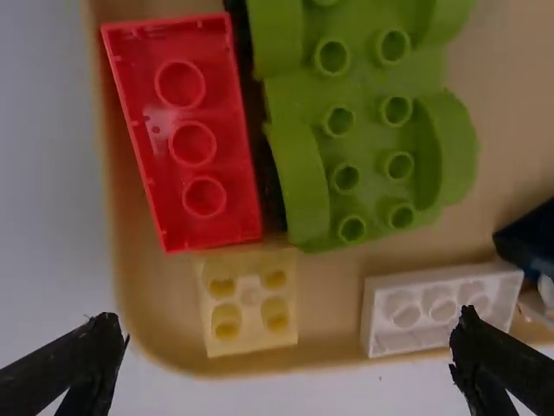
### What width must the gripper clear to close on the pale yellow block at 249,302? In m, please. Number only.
0.032

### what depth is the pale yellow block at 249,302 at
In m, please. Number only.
0.111

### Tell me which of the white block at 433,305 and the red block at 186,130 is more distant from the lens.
white block

